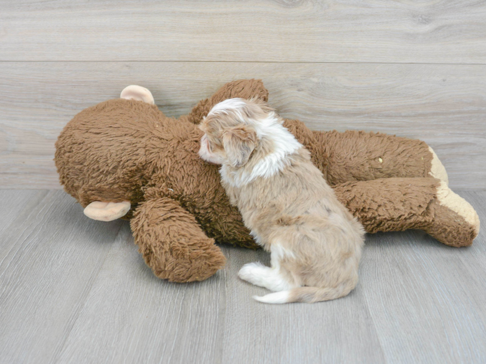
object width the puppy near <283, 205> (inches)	4.4
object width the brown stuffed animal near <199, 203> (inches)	9.7
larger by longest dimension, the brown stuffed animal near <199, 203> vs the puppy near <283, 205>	brown stuffed animal
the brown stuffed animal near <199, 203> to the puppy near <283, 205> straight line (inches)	4.7
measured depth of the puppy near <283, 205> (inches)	30.1
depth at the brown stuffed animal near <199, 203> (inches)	32.0
